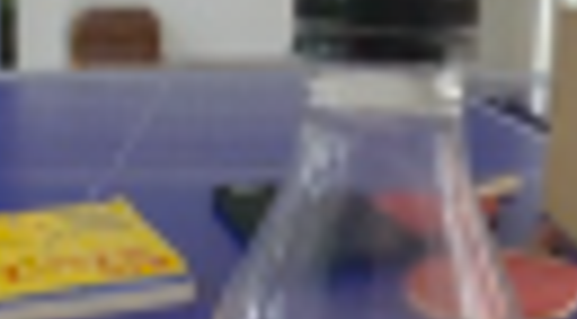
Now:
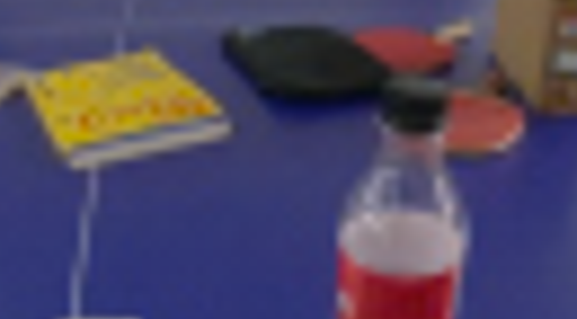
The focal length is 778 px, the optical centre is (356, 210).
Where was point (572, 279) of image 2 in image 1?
out of view
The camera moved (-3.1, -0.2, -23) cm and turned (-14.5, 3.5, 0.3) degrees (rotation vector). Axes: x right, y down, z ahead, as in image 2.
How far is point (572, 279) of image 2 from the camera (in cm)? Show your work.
Same point in image 1: out of view, so can't triangulate
Estimated depth ≈ 65.2 cm
